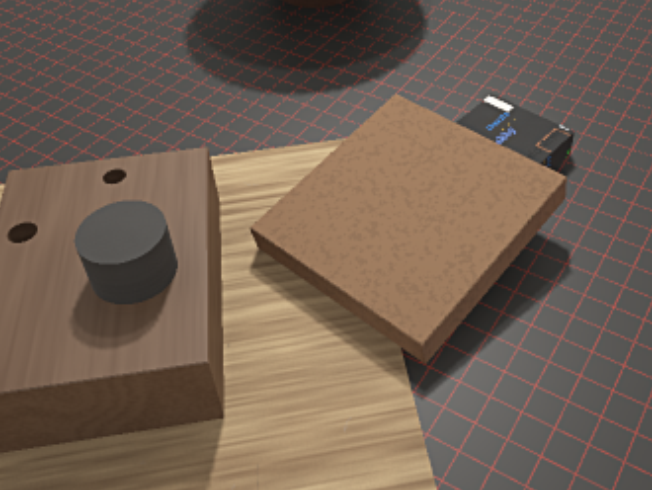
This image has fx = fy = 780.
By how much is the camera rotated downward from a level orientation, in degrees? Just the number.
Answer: 46
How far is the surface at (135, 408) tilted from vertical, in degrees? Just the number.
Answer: 0
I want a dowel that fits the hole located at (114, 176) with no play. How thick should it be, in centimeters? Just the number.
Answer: 1.0
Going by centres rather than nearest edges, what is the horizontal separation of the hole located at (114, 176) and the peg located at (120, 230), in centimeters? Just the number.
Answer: 5.9
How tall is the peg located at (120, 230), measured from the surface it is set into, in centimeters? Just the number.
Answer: 2.2
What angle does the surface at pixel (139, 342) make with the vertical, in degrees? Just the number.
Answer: 90
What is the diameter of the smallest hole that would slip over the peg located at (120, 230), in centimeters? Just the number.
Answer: 3.3
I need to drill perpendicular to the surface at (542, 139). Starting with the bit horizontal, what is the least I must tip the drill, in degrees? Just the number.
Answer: 90
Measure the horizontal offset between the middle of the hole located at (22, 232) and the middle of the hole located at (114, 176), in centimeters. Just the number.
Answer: 4.4
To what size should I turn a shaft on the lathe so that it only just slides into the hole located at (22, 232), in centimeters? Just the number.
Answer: 1.2
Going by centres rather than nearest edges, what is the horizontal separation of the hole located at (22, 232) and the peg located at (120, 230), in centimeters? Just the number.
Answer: 5.5
